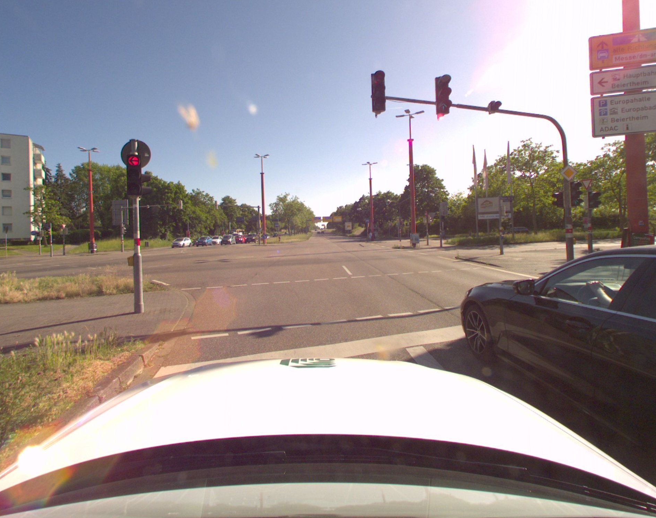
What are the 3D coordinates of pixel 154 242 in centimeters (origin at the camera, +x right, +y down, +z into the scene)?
(-3298, -305, 6147)

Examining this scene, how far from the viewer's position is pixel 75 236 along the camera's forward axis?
53.7 m

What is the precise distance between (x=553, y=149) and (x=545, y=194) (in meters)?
4.68

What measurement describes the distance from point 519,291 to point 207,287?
8.59 m

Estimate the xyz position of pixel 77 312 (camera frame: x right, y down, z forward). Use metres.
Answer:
(-5.21, 1.10, 6.72)

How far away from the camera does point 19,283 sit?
29.8 ft

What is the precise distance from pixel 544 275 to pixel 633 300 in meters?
0.89

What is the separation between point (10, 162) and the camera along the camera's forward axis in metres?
50.8

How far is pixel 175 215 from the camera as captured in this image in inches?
2489

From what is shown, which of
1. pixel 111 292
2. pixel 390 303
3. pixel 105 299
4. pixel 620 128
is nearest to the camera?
pixel 390 303

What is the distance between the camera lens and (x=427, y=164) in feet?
225

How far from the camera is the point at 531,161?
36.1 metres

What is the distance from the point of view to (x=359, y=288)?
9411 millimetres

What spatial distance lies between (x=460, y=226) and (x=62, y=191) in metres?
89.4

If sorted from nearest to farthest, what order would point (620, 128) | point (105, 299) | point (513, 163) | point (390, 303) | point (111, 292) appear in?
1. point (390, 303)
2. point (105, 299)
3. point (111, 292)
4. point (620, 128)
5. point (513, 163)

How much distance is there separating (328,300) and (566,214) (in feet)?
246

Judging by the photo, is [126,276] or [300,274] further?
[300,274]

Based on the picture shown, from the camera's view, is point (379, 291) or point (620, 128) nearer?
point (379, 291)

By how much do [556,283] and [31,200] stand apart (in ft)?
247

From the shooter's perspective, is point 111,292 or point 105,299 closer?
point 105,299

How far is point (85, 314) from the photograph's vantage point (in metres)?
6.58

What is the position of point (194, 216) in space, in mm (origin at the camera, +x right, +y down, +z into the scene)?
(-30356, -9482, 73295)

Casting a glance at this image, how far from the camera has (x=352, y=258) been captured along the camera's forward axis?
769 inches
